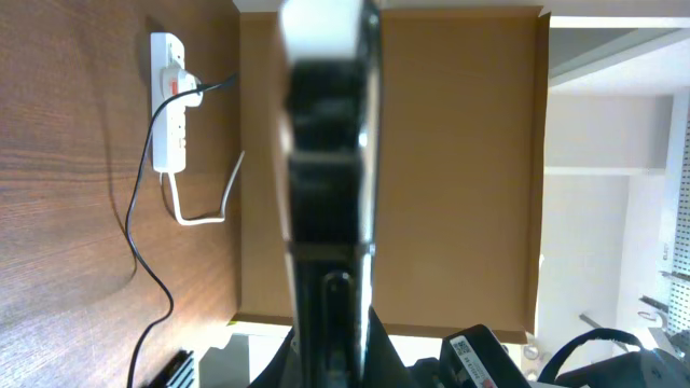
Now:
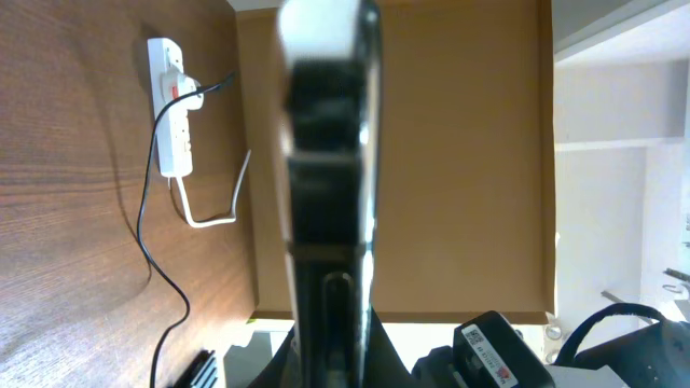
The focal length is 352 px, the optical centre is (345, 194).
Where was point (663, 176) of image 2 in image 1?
[644, 205]
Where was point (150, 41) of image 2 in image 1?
[153, 35]
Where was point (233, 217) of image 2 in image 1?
[222, 217]
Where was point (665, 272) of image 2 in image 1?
[641, 299]
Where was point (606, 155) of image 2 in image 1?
[591, 181]
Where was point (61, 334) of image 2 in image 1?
[38, 326]
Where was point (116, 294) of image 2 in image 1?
[99, 288]
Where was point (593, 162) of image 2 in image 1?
[579, 187]
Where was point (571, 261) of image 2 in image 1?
[553, 283]
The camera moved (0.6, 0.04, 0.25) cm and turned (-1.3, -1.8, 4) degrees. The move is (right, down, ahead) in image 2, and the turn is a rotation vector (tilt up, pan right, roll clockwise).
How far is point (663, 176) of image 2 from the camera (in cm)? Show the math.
Same point in image 1: (644, 205)
Lens distortion: small
With the camera's turn undone = (644, 205) rotated by (1.3, 1.8, -4) degrees = (663, 175)
Shift in y = 175 - 176 = -1 px, too small to triangulate
Depth ≈ 210.1 cm
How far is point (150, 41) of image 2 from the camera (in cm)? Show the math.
Same point in image 1: (153, 35)
Lens distortion: small
With the camera's turn undone = (153, 35) rotated by (1.3, 1.8, -4) degrees = (155, 41)
Shift in x = 155 - 150 = 5 px, too small to triangulate
Depth ≈ 51.4 cm
